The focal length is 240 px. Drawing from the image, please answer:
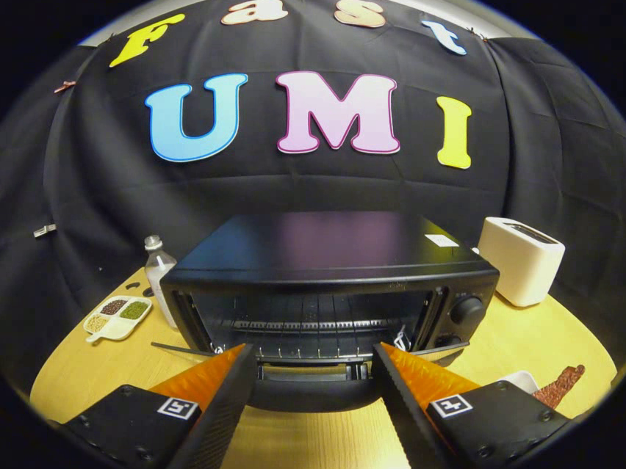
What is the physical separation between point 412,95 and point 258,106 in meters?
0.470

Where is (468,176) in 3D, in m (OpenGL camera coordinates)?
(0.536, 0.244, -0.690)

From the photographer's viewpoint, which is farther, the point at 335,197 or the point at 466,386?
the point at 335,197

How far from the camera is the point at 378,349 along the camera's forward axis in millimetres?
126

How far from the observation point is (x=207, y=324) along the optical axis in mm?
214

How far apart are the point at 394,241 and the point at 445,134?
649 mm

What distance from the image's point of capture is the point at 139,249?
679 mm

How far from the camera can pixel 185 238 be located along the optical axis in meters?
0.706

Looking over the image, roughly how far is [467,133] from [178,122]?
93.6 cm

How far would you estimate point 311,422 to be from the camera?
0.570 feet

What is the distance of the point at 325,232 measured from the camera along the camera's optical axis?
278 millimetres

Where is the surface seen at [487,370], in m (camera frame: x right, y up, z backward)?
(0.237, -0.201, -0.205)

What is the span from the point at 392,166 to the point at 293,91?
38.9 centimetres

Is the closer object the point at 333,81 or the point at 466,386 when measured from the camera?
the point at 466,386

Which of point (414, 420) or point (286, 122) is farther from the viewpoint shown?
point (286, 122)

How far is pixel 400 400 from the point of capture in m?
0.075

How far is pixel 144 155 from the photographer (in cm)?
59.5

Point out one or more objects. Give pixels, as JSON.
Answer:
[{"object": "wooden table", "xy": [306, 450]}, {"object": "white dish", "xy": [522, 379]}]
